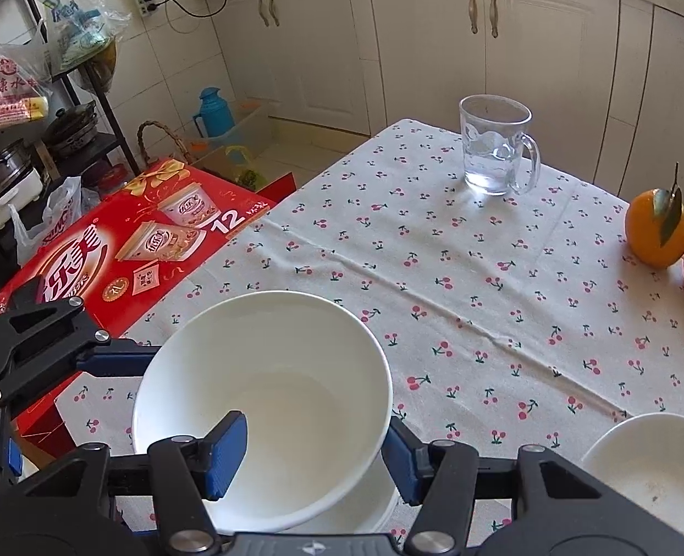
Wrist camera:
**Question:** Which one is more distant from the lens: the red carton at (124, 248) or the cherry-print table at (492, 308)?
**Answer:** The red carton, I'd say.

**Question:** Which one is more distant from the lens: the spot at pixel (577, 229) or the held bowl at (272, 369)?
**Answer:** The spot at pixel (577, 229), I'd say.

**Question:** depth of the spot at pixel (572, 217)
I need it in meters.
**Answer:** 0.403 m.

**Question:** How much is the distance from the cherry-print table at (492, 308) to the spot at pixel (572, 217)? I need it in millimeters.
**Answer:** 176 mm

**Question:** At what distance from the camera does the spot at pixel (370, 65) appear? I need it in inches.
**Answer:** Somewhere near 50.1 in.

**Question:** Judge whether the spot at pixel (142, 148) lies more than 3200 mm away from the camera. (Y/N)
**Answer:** N

